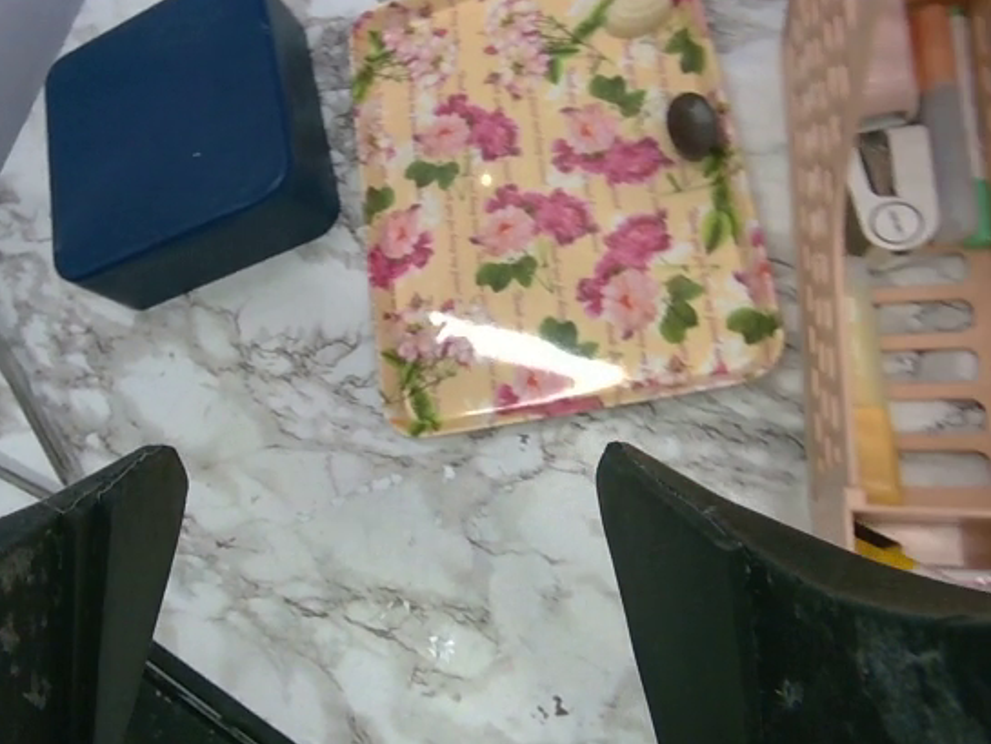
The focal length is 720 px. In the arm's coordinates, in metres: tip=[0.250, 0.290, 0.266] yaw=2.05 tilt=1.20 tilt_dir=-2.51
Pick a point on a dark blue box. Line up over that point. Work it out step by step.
Dark blue box: at (190, 151)
Where the gripper would land: (582, 537)
Offset right in the picture ≈ -0.211 m
Offset up in the picture ≈ 0.237 m
Picture right, in the arm's axes = (cos(yaw), sin(yaw)) = (cos(2.05), sin(2.05)) = (-0.461, 0.887)
Picture up, in the arm's axes = (-sin(yaw), cos(yaw)) = (-0.887, -0.461)
Move = offset right × picture right + offset up × picture up = -0.211 × (-0.461, 0.887) + 0.237 × (-0.887, -0.461) = (-0.113, -0.296) m
Target = tip + move = (0.250, 0.290) + (-0.113, -0.296) = (0.137, -0.006) m
Length of the move = √((-0.113)² + (-0.296)²) = 0.317 m
Lined up before moving (within 0.02 m)? 0.317 ≥ 0.02, so no
